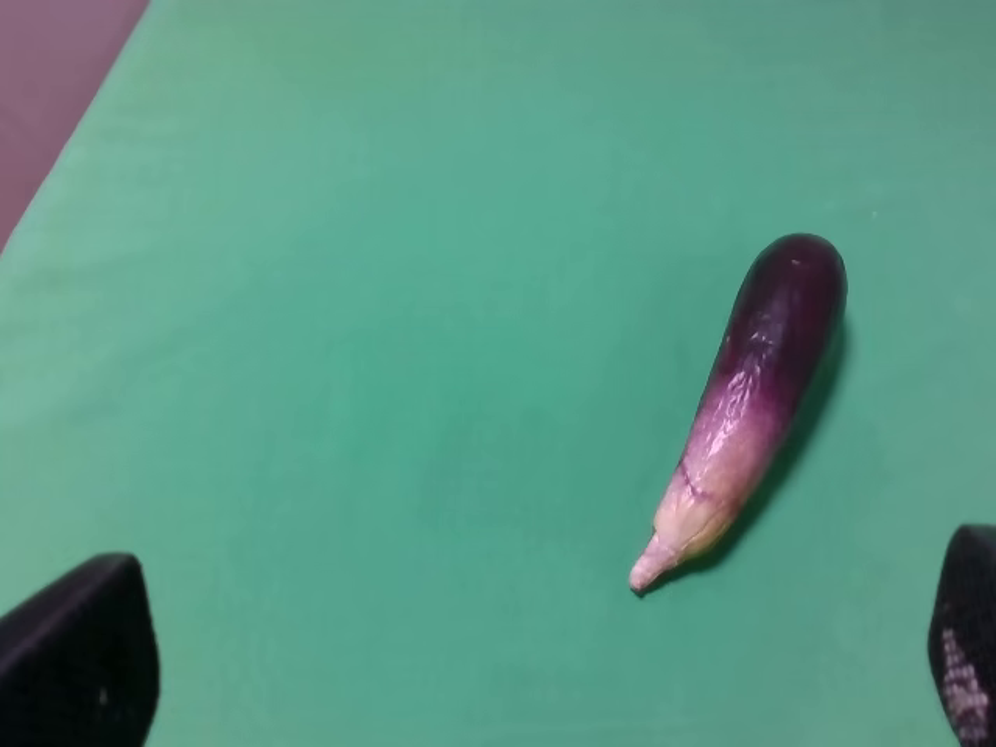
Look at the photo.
1. How distant is the purple eggplant seen at <749, 402> from the gripper fingertips?
Options: 25.0 cm | 43.2 cm | 14.5 cm | 8.4 cm
25.0 cm
